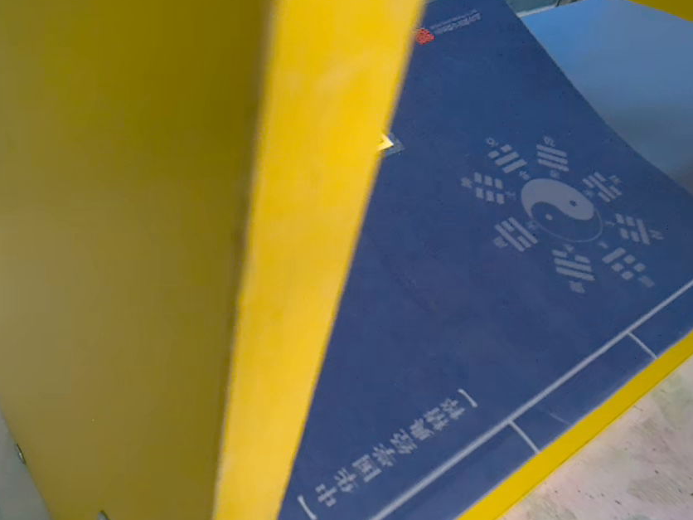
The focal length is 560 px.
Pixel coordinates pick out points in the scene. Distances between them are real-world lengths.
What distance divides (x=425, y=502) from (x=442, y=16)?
7.68 inches

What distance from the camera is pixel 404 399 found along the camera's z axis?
0.444ft

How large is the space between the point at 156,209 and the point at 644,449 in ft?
1.30

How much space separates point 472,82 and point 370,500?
16.6cm

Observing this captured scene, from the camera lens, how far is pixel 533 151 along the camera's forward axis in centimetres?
21.8

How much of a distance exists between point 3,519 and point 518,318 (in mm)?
248

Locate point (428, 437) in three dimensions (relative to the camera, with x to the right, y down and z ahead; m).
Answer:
(0.017, 0.038, 0.129)

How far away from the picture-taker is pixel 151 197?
4.7cm

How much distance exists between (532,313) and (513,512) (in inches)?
7.59

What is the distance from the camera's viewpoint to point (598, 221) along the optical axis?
202mm

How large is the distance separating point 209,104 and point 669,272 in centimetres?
18.5

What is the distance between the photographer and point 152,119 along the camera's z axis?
0.143ft

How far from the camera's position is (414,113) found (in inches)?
8.59

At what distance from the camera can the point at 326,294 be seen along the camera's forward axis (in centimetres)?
4.9

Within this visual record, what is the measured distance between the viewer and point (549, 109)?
0.23 metres

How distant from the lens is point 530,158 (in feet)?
0.71

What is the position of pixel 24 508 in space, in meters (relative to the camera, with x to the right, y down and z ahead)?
(-0.163, 0.117, 0.242)

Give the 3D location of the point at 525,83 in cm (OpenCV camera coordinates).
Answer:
(6.1, -5.8, 24.2)
